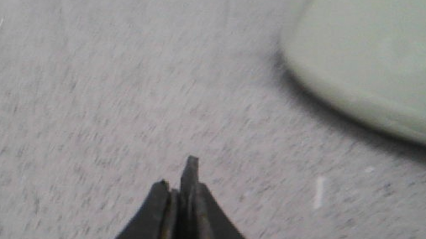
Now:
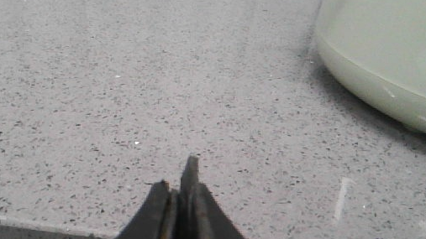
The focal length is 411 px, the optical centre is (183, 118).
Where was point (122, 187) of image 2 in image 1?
[106, 205]
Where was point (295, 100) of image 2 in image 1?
[266, 105]
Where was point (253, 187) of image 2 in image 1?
[228, 195]
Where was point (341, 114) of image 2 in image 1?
[309, 116]
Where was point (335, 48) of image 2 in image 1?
[299, 56]
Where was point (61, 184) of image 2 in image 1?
[49, 207]
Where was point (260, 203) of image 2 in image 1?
[234, 210]
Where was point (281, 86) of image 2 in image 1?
[252, 93]
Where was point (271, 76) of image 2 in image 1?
[243, 83]
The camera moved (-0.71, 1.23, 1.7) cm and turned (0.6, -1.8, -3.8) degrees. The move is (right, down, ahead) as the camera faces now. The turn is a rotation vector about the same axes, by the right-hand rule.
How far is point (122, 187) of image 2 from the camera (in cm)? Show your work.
Match in image 1: (106, 205)
Lens distortion: small
With the camera's turn undone = (106, 205) rotated by (-0.6, 1.8, 3.8) degrees = (113, 204)
Shift in y = 204 − 187 = 17 px
Pixels from centre = 204 − 118 = 86 px
Depth = (focal length × move down − pixels from centre × move ahead) ÷ shift = (411 × 1.23 − 86 × 1.7) ÷ 17 = (505.53 − 146.2) ÷ 17 = 359.33 ÷ 17 = 21.1 cm
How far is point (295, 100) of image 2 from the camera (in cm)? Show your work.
Match in image 1: (266, 105)
Lens distortion: small
With the camera's turn undone = (266, 105) rotated by (-0.6, 1.8, 3.8) degrees = (280, 115)
Shift in x = 280 − 295 = -15 px
Pixels from centre = 280 − 183 = 97 px
Depth = (focal length × move right − pixels from centre × move ahead) ÷ shift = (411 × (-0.71) − 97 × 1.7) ÷ (-15) = (-291.81 − 164.9) ÷ (-15) = -456.71 ÷ (-15) = 30.4 cm
